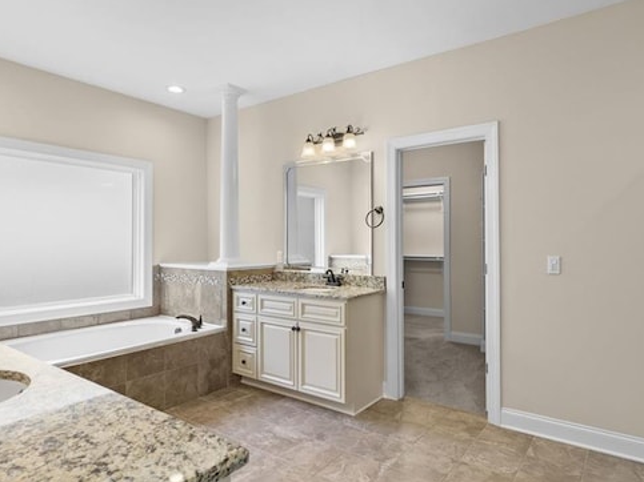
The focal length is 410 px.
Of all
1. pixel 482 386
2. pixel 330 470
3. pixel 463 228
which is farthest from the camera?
pixel 463 228

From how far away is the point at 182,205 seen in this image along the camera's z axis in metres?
4.55

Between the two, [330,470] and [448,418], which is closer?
[330,470]

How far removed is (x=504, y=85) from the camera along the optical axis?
279 cm

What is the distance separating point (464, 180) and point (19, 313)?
15.4ft

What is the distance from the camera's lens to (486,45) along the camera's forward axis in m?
2.87

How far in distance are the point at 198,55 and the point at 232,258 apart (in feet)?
5.66

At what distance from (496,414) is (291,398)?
1533 millimetres

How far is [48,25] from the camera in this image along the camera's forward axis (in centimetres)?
277

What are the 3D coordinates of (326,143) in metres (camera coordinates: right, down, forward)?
(0.04, -0.86, 3.63)

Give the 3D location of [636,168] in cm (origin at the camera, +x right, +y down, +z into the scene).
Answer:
(182, -42, 233)

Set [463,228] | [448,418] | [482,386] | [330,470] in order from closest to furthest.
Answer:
[330,470] < [448,418] < [482,386] < [463,228]

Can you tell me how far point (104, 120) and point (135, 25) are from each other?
1408 millimetres

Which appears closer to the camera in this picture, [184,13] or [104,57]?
[184,13]

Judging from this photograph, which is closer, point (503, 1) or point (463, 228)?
point (503, 1)

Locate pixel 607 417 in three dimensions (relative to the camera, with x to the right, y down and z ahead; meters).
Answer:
(1.71, 1.06, 2.42)

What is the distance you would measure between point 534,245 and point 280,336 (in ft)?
6.49

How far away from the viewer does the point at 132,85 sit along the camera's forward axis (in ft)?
12.5

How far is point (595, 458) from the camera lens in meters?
2.34

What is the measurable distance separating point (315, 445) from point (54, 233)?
2.86 m

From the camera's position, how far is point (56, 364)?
263cm

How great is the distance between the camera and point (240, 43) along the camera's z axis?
2.98m

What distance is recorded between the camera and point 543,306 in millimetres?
2647
